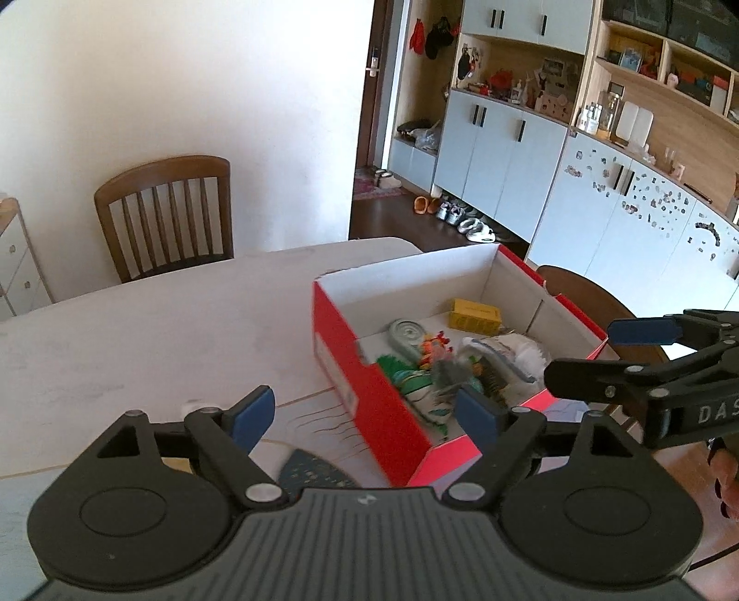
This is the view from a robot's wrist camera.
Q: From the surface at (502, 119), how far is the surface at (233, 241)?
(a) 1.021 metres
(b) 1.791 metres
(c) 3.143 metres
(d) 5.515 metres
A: b
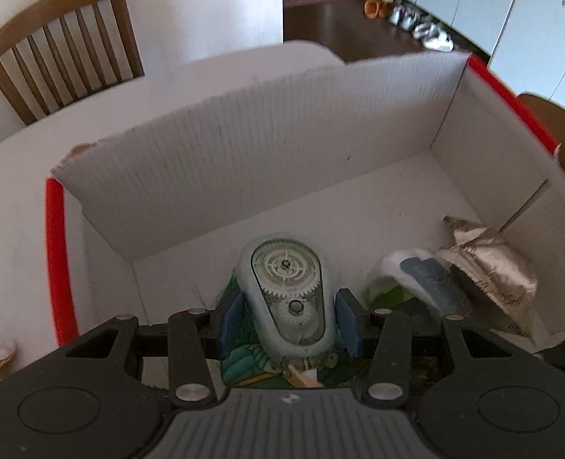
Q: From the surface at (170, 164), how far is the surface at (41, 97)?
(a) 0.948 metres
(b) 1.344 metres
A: a
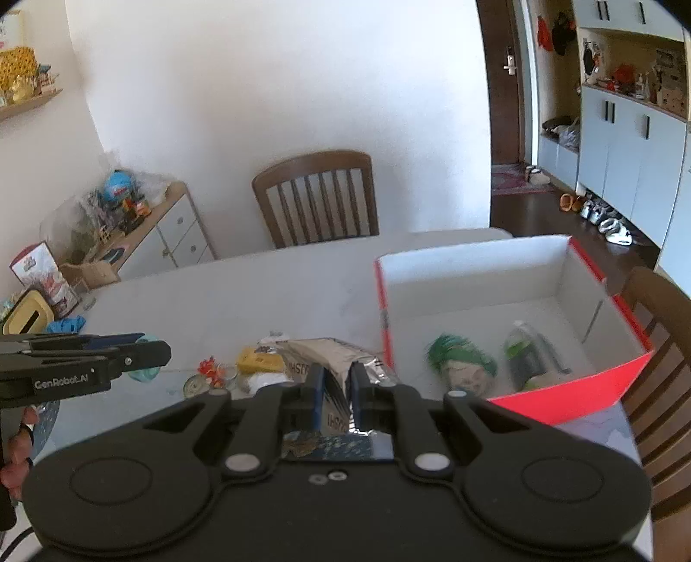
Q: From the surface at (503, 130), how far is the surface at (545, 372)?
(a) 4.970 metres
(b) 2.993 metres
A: b
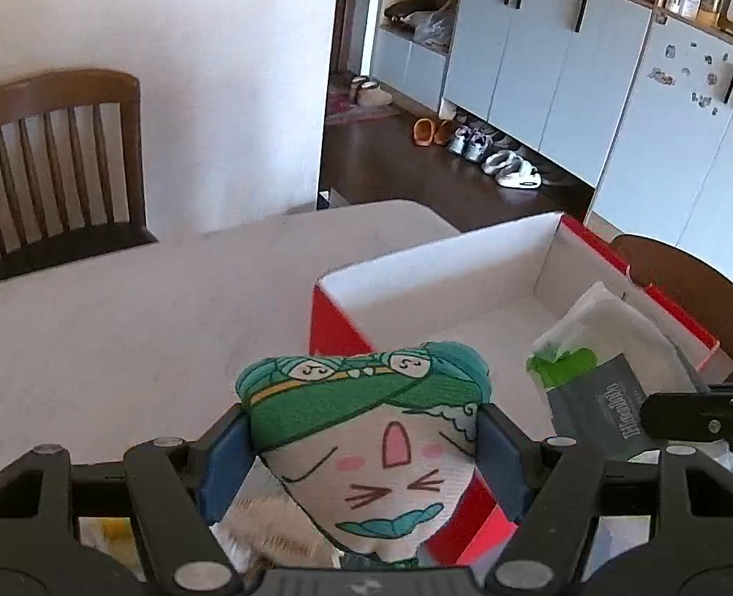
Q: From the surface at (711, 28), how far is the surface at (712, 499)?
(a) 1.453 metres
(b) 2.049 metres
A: b
